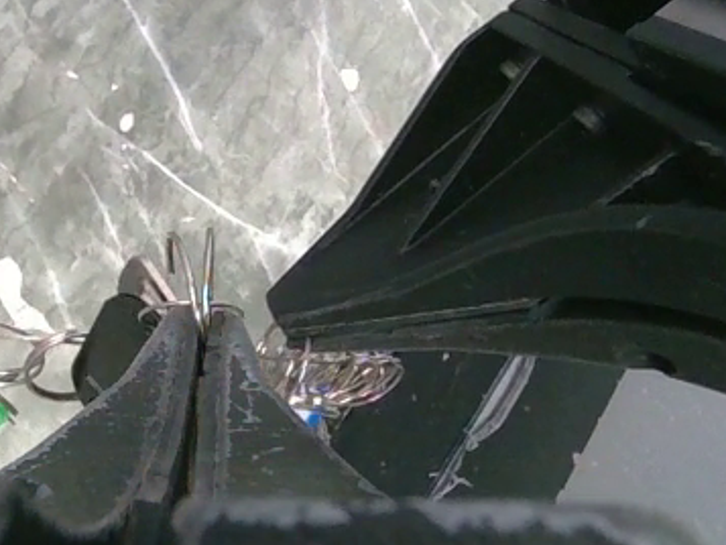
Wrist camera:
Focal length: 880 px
closest to lens, the surface at column 220, row 123 or the surface at column 434, row 208 = the surface at column 434, row 208
closest to lens, the surface at column 462, row 84 or the surface at column 310, row 98 = the surface at column 462, row 84
closest to lens, the surface at column 153, row 468 or the surface at column 666, row 446 = the surface at column 153, row 468
distance camera to the surface at column 94, row 226 = 13.2 inches
Euclidean the surface at column 153, row 468–the surface at column 94, row 226 = 10.7 inches
dist the surface at column 462, row 84 to the surface at column 310, row 98 = 8.2 inches
